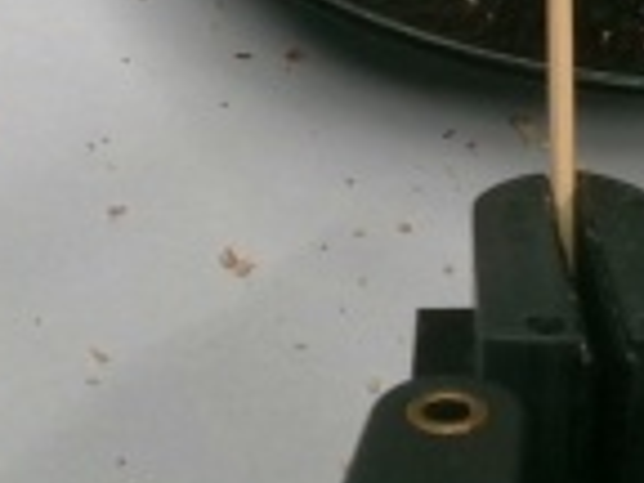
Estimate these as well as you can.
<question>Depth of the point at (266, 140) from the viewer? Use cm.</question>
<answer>17.2 cm.</answer>
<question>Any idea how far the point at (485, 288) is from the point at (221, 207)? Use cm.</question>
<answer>8.6 cm.</answer>
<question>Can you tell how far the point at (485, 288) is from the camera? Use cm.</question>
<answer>8.5 cm.</answer>
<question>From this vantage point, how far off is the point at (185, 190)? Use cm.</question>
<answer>16.6 cm.</answer>
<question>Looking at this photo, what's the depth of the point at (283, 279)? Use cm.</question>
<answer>15.6 cm.</answer>
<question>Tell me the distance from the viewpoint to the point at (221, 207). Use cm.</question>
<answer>16.4 cm.</answer>
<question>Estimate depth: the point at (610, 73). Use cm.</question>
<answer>14.9 cm.</answer>
